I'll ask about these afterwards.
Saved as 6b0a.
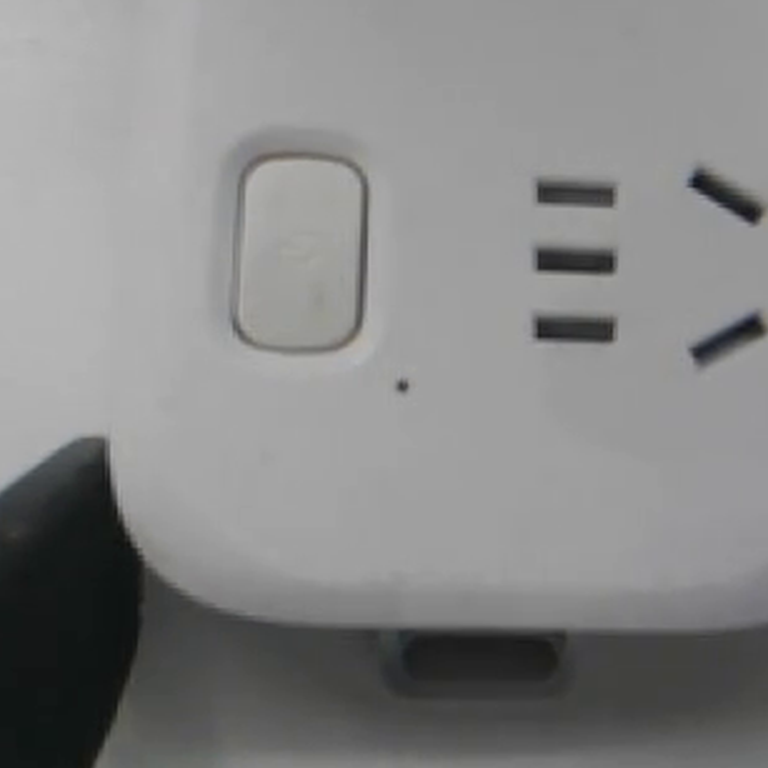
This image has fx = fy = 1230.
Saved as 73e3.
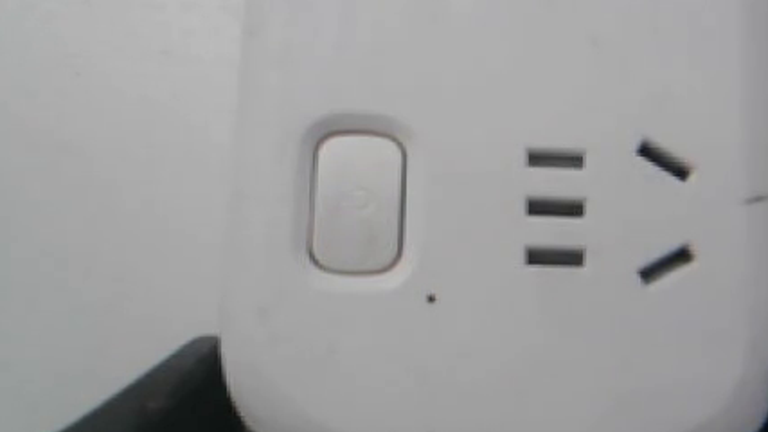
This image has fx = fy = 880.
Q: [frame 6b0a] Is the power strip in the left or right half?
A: Right
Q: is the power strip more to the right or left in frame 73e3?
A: Right
